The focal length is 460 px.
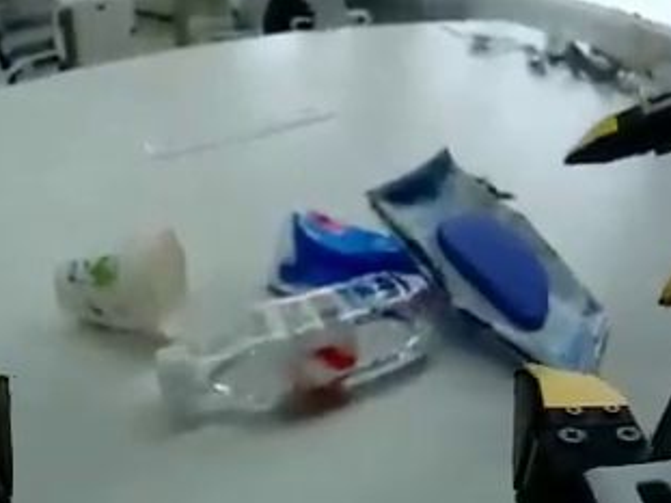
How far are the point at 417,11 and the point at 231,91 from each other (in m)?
2.234

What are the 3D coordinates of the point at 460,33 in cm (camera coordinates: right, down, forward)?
(44.9, -70.8, 138.2)

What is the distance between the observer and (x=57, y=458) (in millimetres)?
217

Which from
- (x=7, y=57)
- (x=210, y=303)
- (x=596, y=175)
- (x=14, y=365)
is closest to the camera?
(x=14, y=365)

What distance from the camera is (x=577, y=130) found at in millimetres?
710

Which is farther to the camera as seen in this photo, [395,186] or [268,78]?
[268,78]

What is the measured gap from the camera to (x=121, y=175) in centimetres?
49.1

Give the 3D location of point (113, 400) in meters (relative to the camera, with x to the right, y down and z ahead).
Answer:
(-0.137, 0.101, 0.259)

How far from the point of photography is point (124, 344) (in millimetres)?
297

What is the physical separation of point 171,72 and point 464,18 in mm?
2301

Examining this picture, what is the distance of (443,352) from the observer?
1.049ft

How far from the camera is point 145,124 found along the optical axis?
2.034ft

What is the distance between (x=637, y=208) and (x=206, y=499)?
57.4 cm

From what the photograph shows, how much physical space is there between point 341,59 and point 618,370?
882mm

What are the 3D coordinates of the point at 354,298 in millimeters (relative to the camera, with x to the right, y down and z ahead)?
(13, 30, 292)

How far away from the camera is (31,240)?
376 millimetres

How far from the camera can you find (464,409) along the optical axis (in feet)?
0.924

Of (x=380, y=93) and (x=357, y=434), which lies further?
(x=380, y=93)

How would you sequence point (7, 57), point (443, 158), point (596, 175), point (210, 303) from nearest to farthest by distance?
point (210, 303)
point (443, 158)
point (596, 175)
point (7, 57)

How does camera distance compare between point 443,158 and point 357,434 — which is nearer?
point 357,434

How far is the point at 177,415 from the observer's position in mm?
260

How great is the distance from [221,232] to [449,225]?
207 mm

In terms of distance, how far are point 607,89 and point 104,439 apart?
124.7 cm
